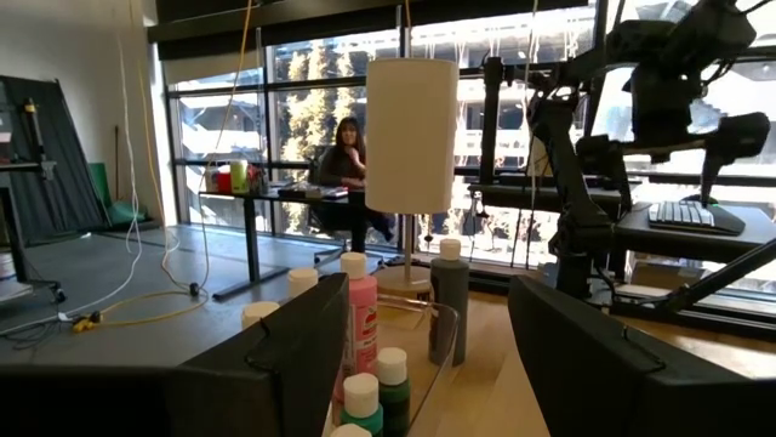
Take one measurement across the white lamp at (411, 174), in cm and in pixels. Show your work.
Physical size: about 14.7 cm
Edge pixels: (366, 174), (452, 174)
Size in pixels = 452 - 366 = 86 px
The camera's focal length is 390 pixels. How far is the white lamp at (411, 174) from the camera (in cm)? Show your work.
Depth = focal length * physical size / size in pixels = 390 * 14.7 / 86 = 66.7 cm
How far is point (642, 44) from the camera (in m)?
0.492
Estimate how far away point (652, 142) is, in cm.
46.9
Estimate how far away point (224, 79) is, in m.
4.089
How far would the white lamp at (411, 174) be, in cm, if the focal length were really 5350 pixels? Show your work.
Depth = focal length * physical size / size in pixels = 5350 * 14.7 / 86 = 914.5 cm
